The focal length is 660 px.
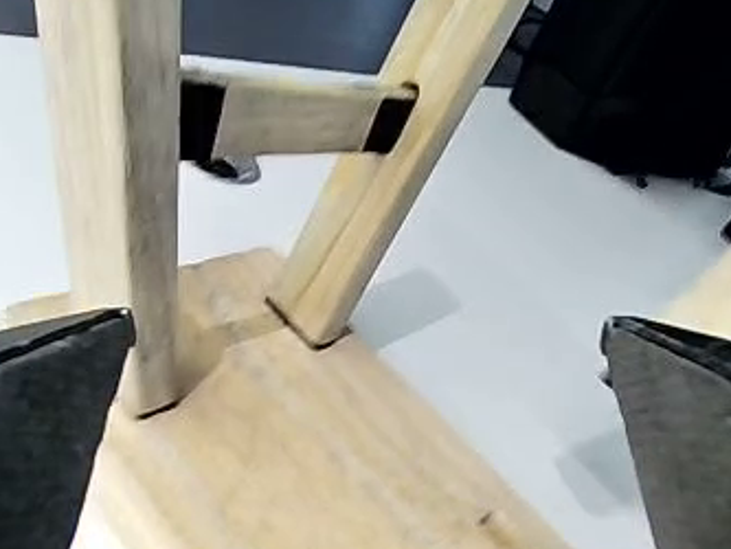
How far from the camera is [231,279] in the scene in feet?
1.064

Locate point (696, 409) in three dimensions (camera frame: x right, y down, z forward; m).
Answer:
(0.037, 0.015, 0.072)

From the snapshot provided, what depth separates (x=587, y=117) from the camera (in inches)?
30.43

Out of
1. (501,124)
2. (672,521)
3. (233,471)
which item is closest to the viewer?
(672,521)

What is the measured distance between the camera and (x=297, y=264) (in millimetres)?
305

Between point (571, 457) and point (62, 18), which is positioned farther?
point (571, 457)

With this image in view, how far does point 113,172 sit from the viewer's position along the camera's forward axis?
0.175 meters

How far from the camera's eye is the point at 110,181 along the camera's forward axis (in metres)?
0.177

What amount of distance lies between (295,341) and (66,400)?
0.220 metres

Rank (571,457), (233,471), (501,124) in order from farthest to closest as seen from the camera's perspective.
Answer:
(501,124) → (571,457) → (233,471)

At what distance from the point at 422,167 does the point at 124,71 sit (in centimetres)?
13.4

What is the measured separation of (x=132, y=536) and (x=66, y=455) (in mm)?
154

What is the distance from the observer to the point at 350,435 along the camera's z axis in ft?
0.881

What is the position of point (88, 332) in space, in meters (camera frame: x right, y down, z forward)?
(-0.037, 0.008, 0.090)

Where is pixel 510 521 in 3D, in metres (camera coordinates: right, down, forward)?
(0.060, 0.102, 0.268)

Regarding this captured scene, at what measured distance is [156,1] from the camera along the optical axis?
15.5cm

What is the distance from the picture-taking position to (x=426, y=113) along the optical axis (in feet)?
0.835

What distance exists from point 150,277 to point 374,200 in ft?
0.365

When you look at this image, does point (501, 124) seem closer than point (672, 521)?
No

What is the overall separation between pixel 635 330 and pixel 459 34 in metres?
0.176

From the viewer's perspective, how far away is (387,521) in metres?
0.242

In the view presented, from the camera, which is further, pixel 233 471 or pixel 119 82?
pixel 233 471

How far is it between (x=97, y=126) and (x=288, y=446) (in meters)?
0.137
